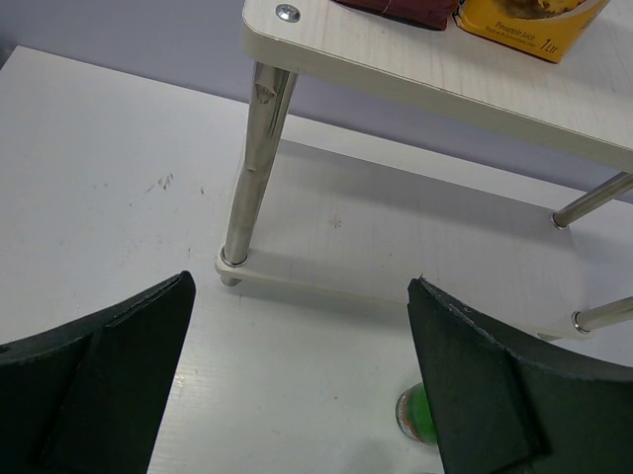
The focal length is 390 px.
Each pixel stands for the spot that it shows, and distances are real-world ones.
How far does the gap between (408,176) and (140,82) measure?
0.420 meters

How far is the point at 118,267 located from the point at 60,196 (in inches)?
4.71

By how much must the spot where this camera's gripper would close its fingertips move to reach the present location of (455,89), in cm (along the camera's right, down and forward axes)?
(7.6, -9.3, 4.3)

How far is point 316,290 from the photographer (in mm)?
439

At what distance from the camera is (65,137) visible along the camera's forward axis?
50.4 centimetres

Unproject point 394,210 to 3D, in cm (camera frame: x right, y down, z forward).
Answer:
(10.4, -3.8, 50.9)

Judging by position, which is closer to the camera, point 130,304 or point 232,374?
point 130,304

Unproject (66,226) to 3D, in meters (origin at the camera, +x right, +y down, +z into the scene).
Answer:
(-0.295, -0.015, 0.455)

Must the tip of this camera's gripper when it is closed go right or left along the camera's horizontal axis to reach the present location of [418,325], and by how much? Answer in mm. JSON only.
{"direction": "right", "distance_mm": 42}

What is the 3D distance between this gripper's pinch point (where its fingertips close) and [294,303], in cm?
34.3

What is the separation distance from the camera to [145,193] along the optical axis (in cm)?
49.9

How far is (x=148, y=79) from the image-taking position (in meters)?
0.581

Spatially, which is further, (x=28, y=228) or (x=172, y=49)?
(x=172, y=49)

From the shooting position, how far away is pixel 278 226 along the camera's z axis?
17.86 inches

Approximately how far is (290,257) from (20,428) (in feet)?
1.235

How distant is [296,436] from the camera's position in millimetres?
420

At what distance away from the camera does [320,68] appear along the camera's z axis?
0.607ft

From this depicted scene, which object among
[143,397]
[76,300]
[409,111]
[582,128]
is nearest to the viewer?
[143,397]

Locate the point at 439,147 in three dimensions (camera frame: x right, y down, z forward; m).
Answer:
(0.215, -0.159, 0.666)

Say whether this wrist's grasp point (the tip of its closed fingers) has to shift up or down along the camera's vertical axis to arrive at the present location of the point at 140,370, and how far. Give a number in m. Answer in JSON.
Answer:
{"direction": "down", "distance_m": 0.019}

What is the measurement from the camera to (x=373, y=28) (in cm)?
19.5

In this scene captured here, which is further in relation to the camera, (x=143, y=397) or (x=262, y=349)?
(x=262, y=349)

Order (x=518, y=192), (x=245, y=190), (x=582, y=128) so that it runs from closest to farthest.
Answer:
(x=582, y=128) → (x=245, y=190) → (x=518, y=192)

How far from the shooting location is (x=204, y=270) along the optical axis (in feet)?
1.559

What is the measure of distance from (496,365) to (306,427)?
0.397m

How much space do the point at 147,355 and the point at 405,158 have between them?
0.597 m

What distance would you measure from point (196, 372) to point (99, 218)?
222 millimetres
